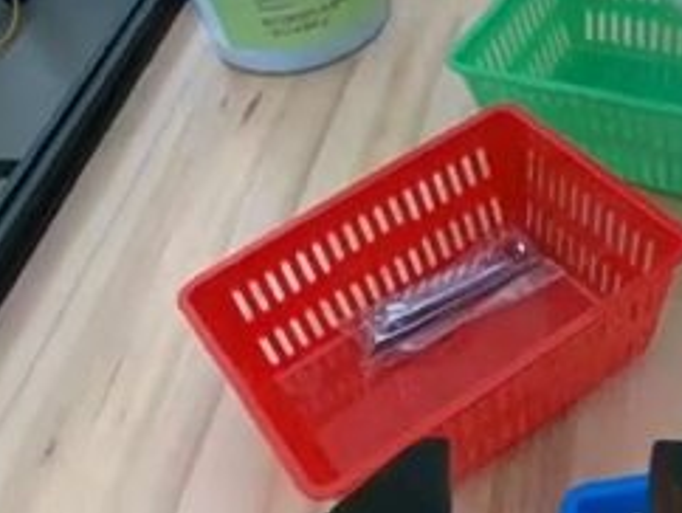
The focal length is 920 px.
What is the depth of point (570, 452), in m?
0.325
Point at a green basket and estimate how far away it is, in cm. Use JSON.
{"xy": [598, 57], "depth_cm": 46.6}
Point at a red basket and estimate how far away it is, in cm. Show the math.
Position in the image: (274, 305)
Edges: (376, 172), (530, 429)
Size in the image = sqrt((530 - 376)^2 + (429 - 172)^2) = 300 px
True size ≈ 11.6 cm
Depth = focal length * true size / size in the image = 920 * 11.6 / 300 = 35.6 cm
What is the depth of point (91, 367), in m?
0.389
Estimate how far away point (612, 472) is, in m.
0.317
